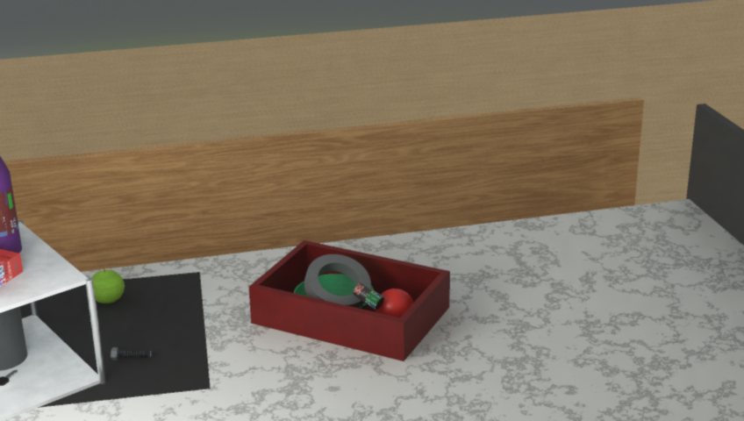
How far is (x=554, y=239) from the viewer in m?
2.35

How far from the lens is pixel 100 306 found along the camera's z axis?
83.87 inches

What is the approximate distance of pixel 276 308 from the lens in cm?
202.7

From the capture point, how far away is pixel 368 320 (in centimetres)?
194.7

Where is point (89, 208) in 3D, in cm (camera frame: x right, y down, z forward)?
(-61.4, -0.5, 251.3)

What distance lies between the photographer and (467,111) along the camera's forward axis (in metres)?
5.44

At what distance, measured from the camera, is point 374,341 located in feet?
6.43

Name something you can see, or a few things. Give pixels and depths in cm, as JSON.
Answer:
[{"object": "battery", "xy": [368, 296], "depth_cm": 199.5}]

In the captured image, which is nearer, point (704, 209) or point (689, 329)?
point (689, 329)

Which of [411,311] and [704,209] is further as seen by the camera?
[704,209]

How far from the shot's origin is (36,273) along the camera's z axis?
1.84 meters

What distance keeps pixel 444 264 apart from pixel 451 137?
474 millimetres

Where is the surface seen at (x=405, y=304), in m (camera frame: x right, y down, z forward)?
(0.059, 0.163, 2.007)

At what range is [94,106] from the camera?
5.59 meters

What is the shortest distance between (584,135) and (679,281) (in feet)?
2.06

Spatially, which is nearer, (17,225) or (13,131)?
(17,225)

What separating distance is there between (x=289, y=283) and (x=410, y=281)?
0.743 feet

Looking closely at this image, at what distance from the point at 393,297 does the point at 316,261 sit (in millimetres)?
159
